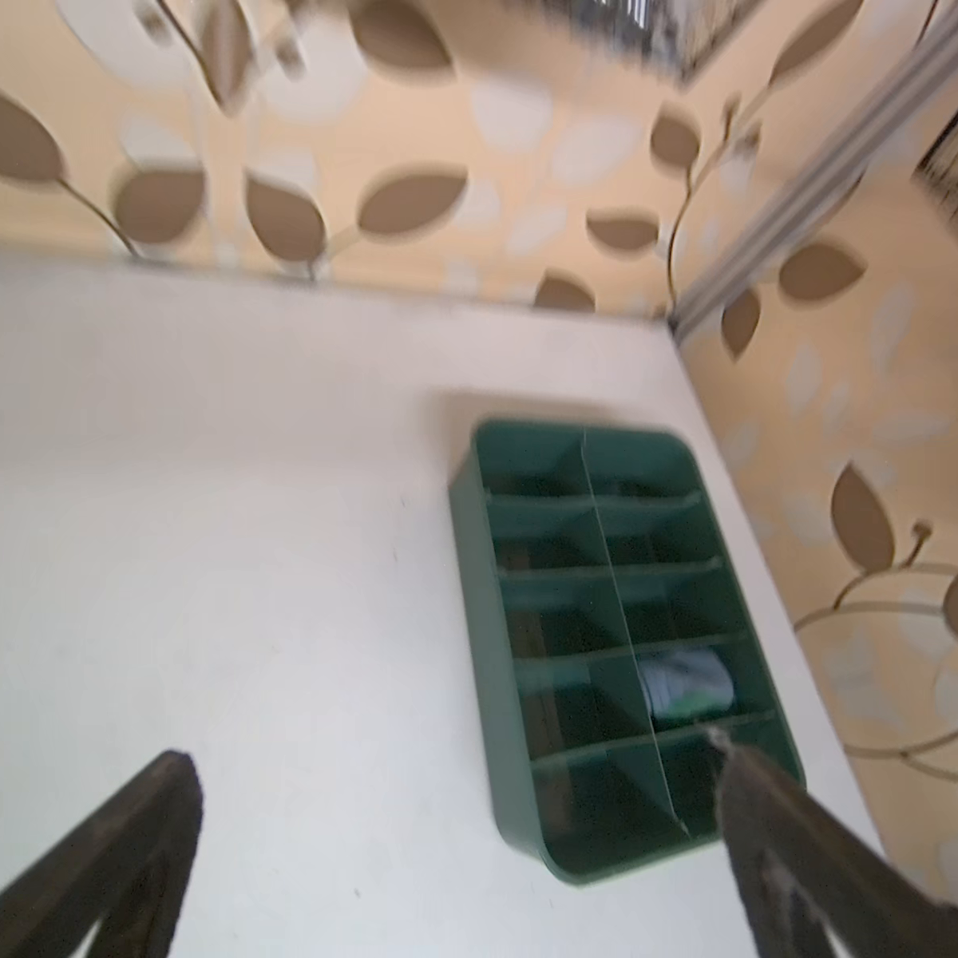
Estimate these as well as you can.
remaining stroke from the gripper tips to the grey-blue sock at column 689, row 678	10.2 inches.
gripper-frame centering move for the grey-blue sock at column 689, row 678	7.5 inches to the right; 9.7 inches down.
